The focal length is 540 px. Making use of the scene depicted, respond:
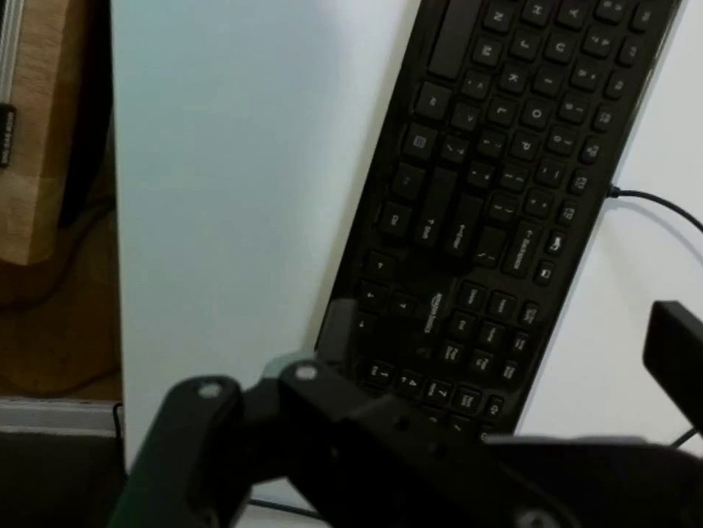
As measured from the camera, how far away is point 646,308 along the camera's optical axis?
0.336 m

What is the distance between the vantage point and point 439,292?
324 mm

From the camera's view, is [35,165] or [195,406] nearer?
[195,406]

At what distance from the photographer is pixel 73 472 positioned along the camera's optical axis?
0.998 meters

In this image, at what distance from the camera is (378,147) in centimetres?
31.9

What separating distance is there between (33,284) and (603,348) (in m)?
1.188

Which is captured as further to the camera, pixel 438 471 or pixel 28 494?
pixel 28 494

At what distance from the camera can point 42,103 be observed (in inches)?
13.37

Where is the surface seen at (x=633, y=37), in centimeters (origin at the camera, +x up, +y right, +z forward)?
(12.7, 15.8, 28.9)

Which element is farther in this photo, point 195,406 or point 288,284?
point 288,284

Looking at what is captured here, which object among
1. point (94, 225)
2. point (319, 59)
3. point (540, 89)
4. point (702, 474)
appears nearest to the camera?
point (702, 474)

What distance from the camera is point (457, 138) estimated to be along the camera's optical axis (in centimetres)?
30.7

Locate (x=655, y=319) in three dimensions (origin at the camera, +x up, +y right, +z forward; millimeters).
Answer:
(-16, 88, 149)

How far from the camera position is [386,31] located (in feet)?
1.031

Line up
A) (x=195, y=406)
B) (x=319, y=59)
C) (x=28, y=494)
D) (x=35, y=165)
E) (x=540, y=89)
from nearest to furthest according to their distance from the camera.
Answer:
(x=195, y=406) → (x=540, y=89) → (x=319, y=59) → (x=35, y=165) → (x=28, y=494)

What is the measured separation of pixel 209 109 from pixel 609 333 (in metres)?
0.290

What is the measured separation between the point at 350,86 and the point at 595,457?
0.902 feet

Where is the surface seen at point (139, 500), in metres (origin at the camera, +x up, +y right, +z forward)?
(-0.036, -0.032, 0.084)

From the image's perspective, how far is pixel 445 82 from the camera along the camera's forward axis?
30.5 cm

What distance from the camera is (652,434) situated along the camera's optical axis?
0.353 m

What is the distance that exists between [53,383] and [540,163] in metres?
1.247

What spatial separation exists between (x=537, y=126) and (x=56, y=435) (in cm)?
117.6

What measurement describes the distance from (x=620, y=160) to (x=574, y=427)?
0.590 feet
